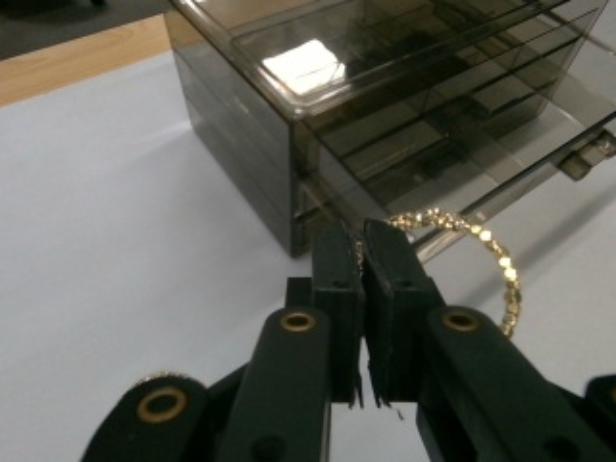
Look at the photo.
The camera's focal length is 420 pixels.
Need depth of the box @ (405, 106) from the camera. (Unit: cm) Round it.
20 centimetres

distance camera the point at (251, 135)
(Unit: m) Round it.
0.20 metres

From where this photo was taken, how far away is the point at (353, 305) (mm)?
78 millimetres

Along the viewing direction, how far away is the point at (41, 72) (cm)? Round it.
37 centimetres

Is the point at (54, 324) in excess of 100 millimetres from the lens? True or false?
True

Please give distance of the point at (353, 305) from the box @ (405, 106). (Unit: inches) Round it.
6 inches

